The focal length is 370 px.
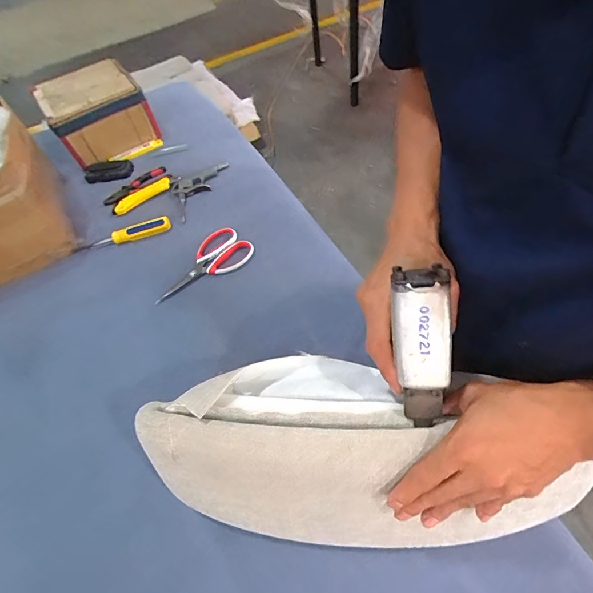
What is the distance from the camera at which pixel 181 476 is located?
0.37 meters

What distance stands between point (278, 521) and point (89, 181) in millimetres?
804

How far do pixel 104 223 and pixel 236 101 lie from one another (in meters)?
1.61

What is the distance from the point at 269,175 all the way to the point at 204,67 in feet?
6.04

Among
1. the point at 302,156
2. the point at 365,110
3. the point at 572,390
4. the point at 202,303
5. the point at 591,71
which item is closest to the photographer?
the point at 591,71

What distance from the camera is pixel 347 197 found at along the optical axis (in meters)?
1.83

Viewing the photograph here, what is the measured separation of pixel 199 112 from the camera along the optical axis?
95.2cm

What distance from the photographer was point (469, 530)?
15.16 inches

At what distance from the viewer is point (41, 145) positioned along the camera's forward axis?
2.347 feet

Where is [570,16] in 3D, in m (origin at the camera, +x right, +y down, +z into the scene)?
(0.117, -0.119, 0.156)

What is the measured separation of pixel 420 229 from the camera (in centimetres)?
33.9

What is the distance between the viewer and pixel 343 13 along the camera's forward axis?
183.9 cm

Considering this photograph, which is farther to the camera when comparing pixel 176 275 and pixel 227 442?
pixel 176 275

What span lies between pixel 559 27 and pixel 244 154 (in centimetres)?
79.3

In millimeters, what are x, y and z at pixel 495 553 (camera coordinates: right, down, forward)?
(218, 282, 404)

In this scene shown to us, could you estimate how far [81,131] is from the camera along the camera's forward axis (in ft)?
2.61

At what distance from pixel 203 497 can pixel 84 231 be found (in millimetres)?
613

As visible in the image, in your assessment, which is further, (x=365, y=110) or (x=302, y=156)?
(x=302, y=156)

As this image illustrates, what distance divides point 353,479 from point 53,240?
74.3cm

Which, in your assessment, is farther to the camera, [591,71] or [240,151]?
[240,151]

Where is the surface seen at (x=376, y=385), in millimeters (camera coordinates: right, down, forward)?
(80, 89, 368)

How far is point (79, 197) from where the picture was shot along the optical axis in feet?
2.52

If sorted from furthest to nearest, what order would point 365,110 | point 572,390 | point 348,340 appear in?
point 365,110
point 348,340
point 572,390
